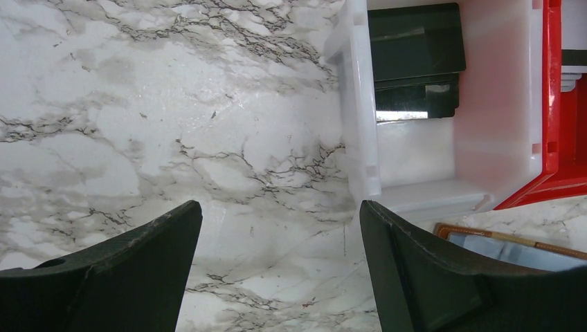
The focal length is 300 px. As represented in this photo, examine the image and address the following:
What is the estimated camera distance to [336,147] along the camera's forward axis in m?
0.259

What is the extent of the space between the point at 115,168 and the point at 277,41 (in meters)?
0.168

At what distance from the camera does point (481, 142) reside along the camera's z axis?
233 millimetres

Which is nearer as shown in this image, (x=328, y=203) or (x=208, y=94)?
(x=208, y=94)

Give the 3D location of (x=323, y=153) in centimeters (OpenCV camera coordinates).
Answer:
(2.3, -1.4, 25.8)

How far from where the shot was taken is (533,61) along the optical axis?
0.602ft

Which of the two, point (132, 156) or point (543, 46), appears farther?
point (132, 156)

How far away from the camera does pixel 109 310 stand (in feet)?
0.242

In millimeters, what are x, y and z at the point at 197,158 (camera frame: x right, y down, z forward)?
(-82, -10, 248)

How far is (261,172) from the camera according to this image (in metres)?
0.255

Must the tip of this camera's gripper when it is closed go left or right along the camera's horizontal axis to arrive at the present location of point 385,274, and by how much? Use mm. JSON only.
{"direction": "right", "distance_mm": 41}

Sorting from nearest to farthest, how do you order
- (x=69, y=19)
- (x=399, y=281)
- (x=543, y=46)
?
1. (x=399, y=281)
2. (x=543, y=46)
3. (x=69, y=19)

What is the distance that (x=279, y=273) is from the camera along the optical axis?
0.884 feet

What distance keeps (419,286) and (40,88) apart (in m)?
0.291

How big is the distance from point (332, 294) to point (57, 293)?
0.825 feet

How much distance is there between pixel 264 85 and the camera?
246mm

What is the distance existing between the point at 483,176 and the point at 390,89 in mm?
100

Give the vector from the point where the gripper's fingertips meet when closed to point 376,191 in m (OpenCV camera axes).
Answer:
(0.057, -0.005, 0.037)

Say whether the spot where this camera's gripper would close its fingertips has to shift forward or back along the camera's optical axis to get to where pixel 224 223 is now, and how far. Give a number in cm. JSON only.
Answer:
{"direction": "forward", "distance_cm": 10.9}

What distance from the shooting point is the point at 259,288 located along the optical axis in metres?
0.269

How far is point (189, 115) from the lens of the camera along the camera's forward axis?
24.3 centimetres

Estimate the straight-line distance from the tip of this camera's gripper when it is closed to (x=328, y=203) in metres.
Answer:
0.122

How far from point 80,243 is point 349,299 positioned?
24.0 centimetres

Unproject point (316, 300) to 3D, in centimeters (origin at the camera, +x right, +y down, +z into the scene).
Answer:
(1.9, 12.1, 27.7)

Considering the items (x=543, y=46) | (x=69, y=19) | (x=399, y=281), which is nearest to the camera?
(x=399, y=281)

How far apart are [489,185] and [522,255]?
11.3 centimetres

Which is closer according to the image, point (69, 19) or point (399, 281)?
point (399, 281)
